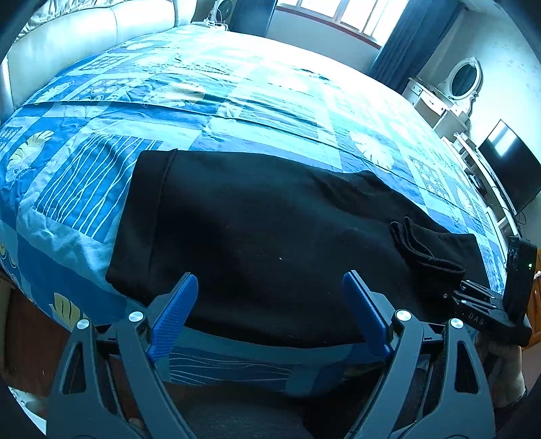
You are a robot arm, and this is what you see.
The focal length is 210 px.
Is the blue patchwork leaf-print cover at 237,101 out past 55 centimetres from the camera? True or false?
False

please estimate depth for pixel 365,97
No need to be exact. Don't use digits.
Seventy centimetres

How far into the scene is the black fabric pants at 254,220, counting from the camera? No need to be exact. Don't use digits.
Eighteen centimetres

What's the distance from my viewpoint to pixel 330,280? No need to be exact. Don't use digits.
Eighteen centimetres

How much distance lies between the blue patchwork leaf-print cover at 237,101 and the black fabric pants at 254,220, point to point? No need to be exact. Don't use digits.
Twenty-nine centimetres

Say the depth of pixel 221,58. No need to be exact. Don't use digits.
Fifty-four centimetres

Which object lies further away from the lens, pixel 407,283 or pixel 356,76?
Pixel 356,76

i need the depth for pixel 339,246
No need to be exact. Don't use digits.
Twenty centimetres

